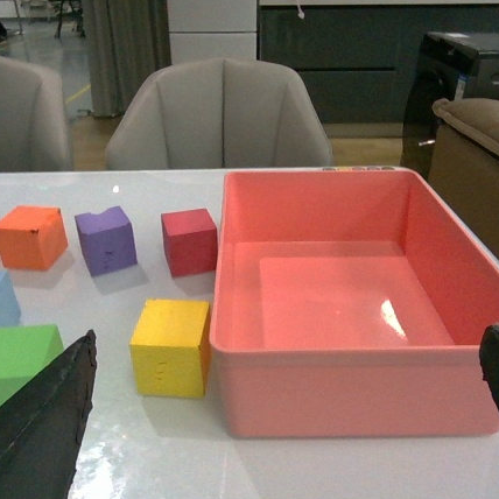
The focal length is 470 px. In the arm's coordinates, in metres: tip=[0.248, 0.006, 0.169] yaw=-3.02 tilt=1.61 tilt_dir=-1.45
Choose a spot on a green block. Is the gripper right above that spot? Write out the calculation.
Green block: pixel (9, 355)
Going straight down, the gripper lands: below the picture
Offset right in the picture ≈ -0.195 m
Offset up in the picture ≈ 0.211 m
Picture right, in the arm's axes = (cos(yaw), sin(yaw)) = (cos(-3.02), sin(-3.02)) = (-0.993, -0.121)
Picture up, in the arm's axes = (-sin(yaw), cos(yaw)) = (0.121, -0.993)
Move = offset right * picture right + offset up * picture up = -0.195 * (-0.993, -0.121) + 0.211 * (0.121, -0.993) = (0.219, -0.186) m
Target = tip + move = (0.248, 0.006) + (0.219, -0.186) = (0.467, -0.180) m
Length of the move = sqrt(0.219^2 + (-0.186)^2) = 0.287 m
Lined up (within 0.02 m)? 0.287 >= 0.02, so no
